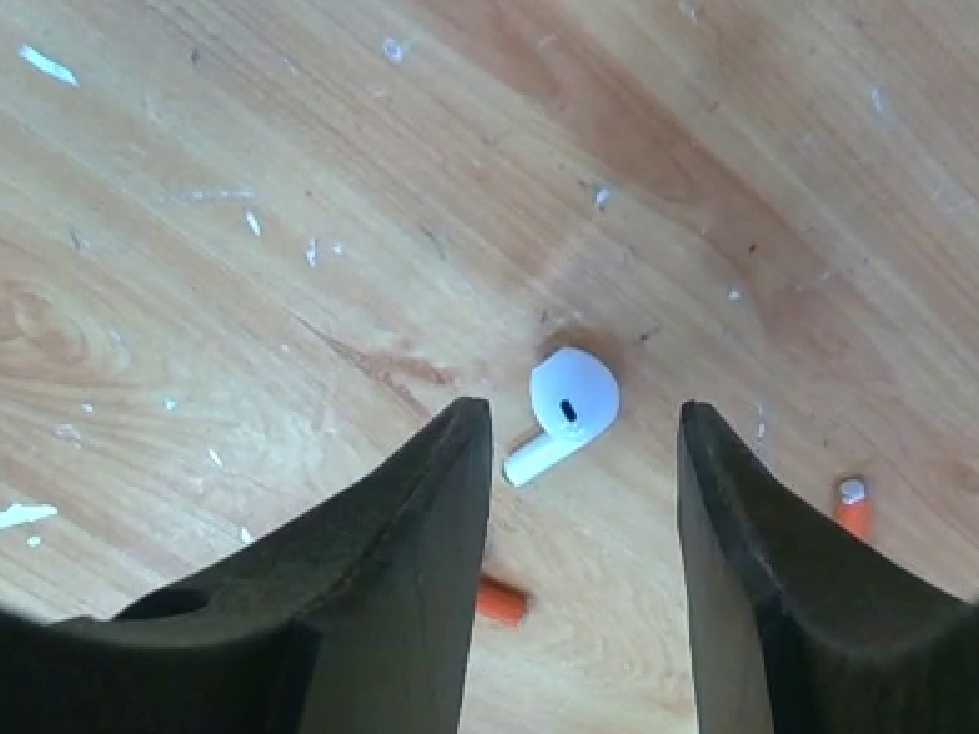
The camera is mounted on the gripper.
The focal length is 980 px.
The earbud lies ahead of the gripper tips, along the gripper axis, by 20 mm.
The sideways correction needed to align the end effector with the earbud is 3 mm left.
